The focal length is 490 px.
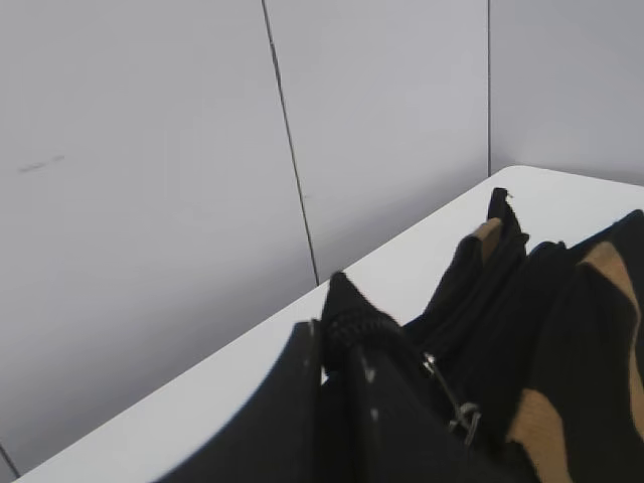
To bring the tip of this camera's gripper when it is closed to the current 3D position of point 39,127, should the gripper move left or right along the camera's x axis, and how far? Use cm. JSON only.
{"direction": "left", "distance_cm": 24.3}

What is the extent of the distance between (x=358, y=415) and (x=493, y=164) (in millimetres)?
822

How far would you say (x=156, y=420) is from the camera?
427 mm

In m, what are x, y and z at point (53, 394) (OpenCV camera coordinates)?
(-0.267, 0.165, 0.490)

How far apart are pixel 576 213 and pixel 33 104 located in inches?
23.20

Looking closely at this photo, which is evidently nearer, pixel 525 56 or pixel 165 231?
pixel 165 231

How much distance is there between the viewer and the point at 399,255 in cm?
59.1

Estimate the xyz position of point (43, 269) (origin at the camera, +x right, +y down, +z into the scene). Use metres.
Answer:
(-0.258, 0.038, 0.456)

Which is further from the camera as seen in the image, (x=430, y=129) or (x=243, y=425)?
(x=430, y=129)

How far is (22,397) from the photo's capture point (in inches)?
18.57

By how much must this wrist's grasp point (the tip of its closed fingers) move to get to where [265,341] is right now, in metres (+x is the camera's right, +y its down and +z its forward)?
(-0.063, 0.083, 0.378)

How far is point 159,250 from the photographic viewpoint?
0.52m

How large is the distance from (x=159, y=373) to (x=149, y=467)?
0.18m

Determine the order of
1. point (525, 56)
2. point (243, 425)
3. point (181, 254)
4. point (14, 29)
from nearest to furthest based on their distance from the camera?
point (243, 425)
point (14, 29)
point (181, 254)
point (525, 56)

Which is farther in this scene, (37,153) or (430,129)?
(430,129)

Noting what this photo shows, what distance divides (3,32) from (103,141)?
11.1 cm

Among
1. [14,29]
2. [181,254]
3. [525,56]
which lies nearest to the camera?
[14,29]

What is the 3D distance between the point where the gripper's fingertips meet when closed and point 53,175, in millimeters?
408

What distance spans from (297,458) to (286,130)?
1.746ft

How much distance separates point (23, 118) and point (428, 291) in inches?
15.97

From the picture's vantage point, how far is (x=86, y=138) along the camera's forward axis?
44.6cm

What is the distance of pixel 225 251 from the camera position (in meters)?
0.57

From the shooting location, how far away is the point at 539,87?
2.373 feet

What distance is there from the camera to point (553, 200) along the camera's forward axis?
0.65 metres

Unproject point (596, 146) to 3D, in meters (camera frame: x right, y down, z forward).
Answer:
(0.378, -0.113, 0.695)

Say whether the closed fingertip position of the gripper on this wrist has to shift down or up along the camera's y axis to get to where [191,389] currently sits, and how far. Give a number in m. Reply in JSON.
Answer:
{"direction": "down", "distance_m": 0.117}

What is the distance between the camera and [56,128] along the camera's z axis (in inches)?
16.92
